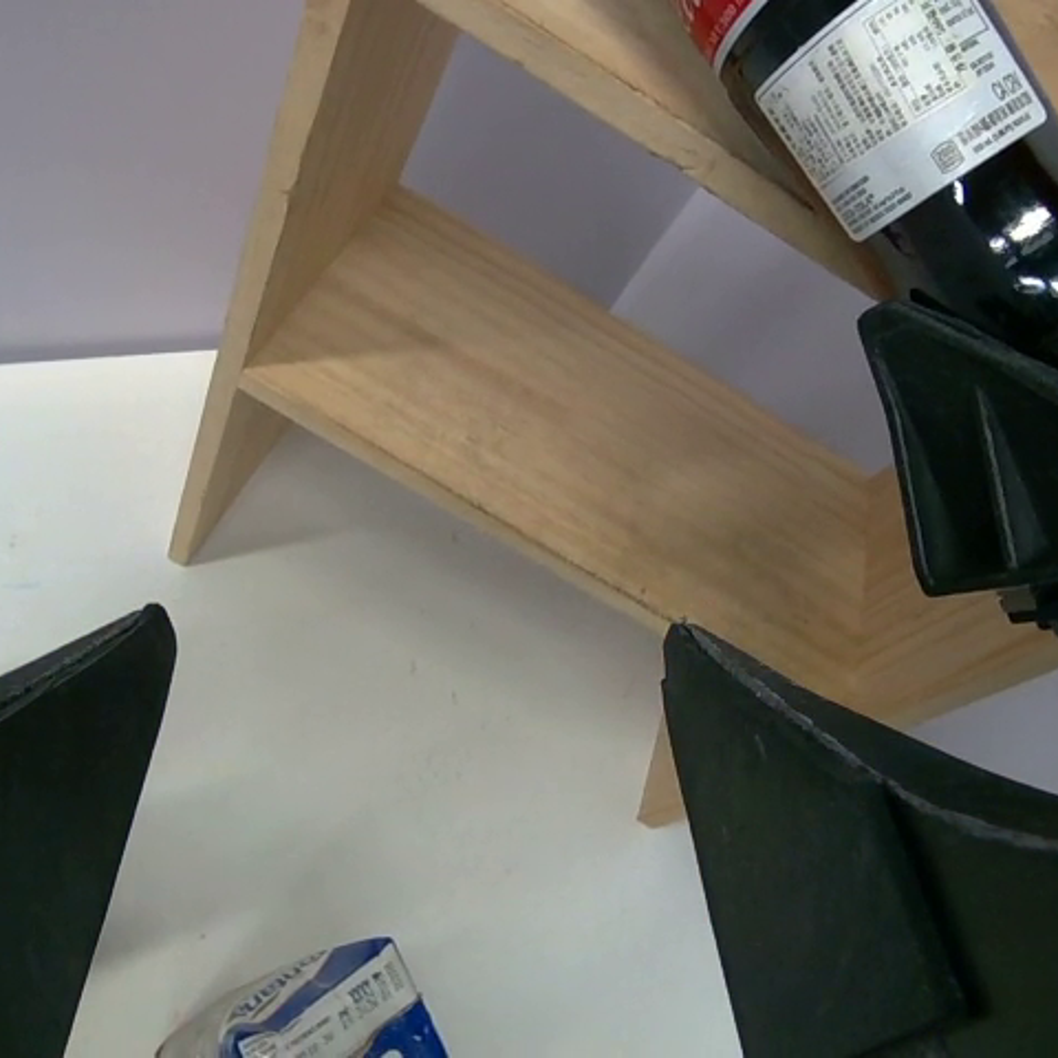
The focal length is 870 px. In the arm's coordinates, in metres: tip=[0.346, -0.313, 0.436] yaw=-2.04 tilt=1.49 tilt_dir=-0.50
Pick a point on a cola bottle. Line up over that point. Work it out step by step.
Cola bottle: pixel (909, 109)
Spot straight below the gripper: (135, 965)
Gap right in the image: about 0.104 m
Gap up in the image: about 0.144 m
Image right, in the arm's axes = (cos(yaw), sin(yaw)) = (cos(-2.04), sin(-2.04)) = (-0.452, -0.892)
Image up, in the arm's axes = (-sin(yaw), cos(yaw)) = (0.892, -0.452)
Move = gap right * image right + gap up * image up = 0.104 * (-0.452, -0.892) + 0.144 * (0.892, -0.452) = (0.081, -0.158) m
Goal = tip + move = (0.346, -0.313) + (0.081, -0.158) = (0.427, -0.471) m
Distance to move = sqrt(0.081^2 + (-0.158)^2) = 0.178 m
Lined up before moving (within 0.02 m)? 0.178 >= 0.02, so no
